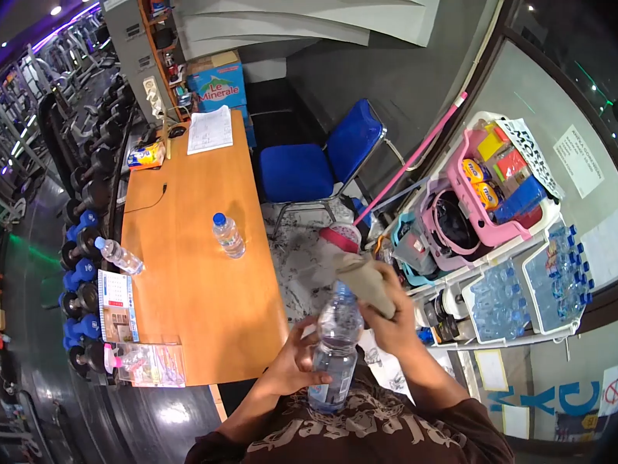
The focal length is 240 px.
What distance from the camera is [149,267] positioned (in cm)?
72.9

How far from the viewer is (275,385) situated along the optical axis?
307mm

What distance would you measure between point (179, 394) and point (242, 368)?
45.17 inches

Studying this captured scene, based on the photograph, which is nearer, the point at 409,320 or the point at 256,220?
the point at 409,320

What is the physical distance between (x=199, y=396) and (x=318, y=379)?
59.08 inches

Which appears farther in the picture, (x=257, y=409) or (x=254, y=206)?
(x=254, y=206)

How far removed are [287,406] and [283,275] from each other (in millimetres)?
1255

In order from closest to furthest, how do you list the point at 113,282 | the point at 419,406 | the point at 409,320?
1. the point at 409,320
2. the point at 419,406
3. the point at 113,282

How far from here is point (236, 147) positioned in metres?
1.006

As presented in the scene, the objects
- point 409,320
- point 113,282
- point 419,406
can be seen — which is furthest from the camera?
point 113,282

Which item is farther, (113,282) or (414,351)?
(113,282)

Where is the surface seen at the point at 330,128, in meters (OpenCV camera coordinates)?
(0.214, -1.006, 2.167)

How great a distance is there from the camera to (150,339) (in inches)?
24.61

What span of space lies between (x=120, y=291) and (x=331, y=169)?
1233mm

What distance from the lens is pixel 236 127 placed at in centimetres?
105.6

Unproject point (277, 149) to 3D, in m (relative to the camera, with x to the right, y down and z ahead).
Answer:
(-0.192, -0.517, 1.422)

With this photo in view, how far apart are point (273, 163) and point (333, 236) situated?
687mm

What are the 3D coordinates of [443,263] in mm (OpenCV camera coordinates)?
(570, 133, 894)

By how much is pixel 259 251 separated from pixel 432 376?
639mm

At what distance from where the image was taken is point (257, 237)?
0.808m

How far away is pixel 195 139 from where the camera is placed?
3.360ft

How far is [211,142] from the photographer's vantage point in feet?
3.338

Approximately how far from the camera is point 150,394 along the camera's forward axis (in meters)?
1.151
